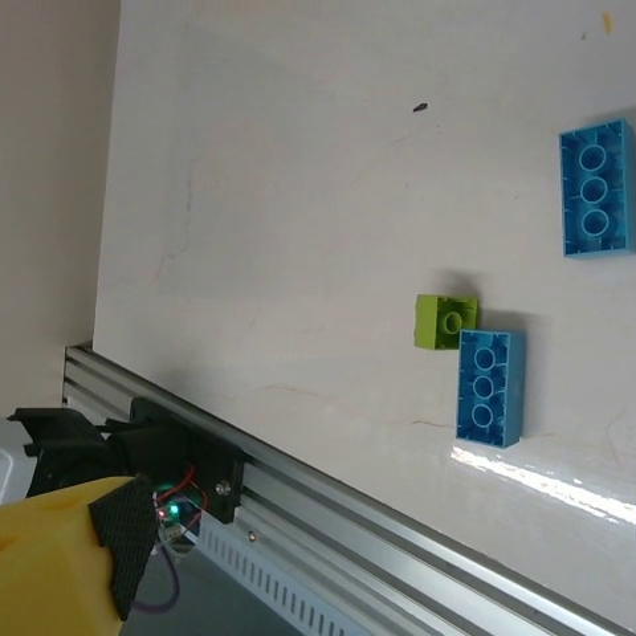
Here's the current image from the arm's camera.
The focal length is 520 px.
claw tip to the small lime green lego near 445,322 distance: 8.5 in
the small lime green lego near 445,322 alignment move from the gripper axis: 1.2 in to the right, 2.6 in down
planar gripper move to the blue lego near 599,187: 3.9 in to the right, 0.6 in up
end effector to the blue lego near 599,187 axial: 7.5 in
